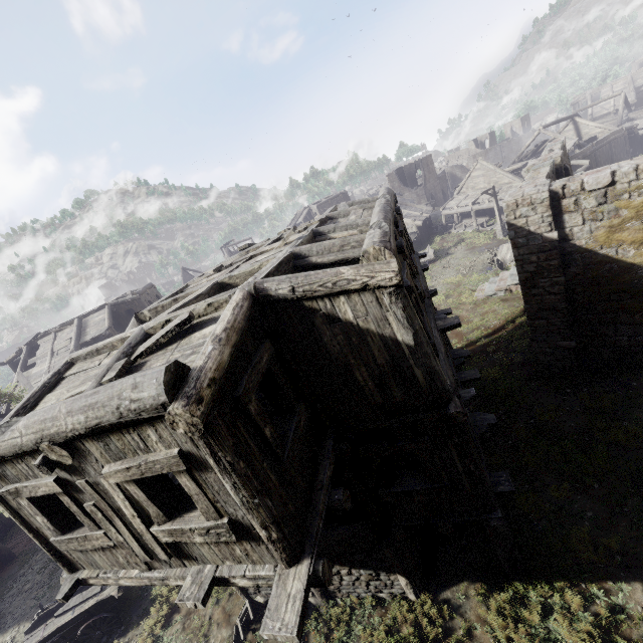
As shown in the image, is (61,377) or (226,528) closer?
(226,528)

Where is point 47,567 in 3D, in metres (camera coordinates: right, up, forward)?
(-13.05, -11.71, 15.33)

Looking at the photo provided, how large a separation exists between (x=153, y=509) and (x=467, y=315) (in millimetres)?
21089

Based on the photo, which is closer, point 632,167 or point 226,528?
point 226,528

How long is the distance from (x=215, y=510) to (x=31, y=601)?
17.4 metres

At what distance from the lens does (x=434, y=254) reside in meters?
33.0

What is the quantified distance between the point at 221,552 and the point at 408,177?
65363mm

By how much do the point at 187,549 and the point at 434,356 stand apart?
4.69 m

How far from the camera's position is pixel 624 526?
732cm

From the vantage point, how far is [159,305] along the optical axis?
865 cm

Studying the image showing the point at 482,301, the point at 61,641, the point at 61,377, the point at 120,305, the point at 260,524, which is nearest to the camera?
the point at 260,524

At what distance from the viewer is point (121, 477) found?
4.06m

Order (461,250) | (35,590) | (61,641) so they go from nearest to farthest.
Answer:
(61,641), (35,590), (461,250)

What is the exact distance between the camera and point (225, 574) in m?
4.48

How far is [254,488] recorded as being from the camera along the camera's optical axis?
3838 millimetres

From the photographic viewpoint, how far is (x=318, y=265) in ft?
22.5

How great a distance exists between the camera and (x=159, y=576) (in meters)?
4.92

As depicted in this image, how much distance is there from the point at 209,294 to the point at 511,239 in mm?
10248

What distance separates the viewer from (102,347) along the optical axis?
248 inches

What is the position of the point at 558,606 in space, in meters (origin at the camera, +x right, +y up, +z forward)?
(4.73, -5.69, 6.42)

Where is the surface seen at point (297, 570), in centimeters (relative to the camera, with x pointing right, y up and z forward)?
(-30, -315, 407)

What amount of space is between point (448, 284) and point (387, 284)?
912 inches

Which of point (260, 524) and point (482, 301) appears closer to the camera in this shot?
point (260, 524)
